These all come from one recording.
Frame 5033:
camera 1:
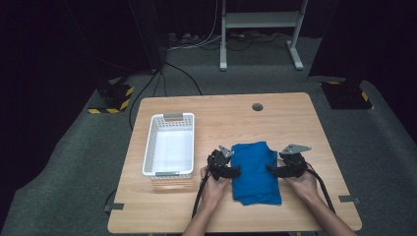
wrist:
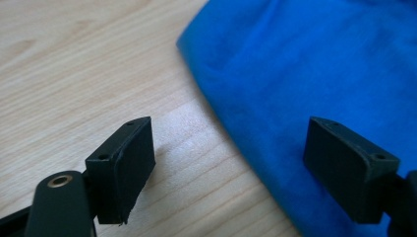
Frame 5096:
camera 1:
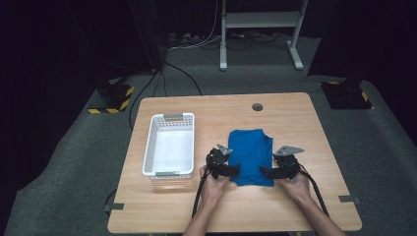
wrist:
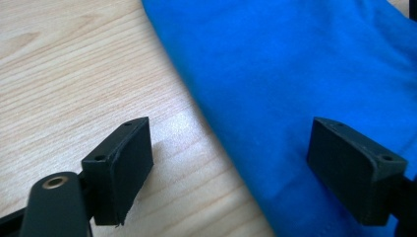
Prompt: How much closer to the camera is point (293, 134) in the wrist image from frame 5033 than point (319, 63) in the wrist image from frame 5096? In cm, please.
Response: 2.1

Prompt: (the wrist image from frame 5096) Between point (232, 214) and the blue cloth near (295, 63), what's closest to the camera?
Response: point (232, 214)

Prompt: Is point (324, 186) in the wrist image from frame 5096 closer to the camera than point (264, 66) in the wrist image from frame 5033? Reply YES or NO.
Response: YES

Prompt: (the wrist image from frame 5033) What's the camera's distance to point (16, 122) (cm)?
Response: 11.2

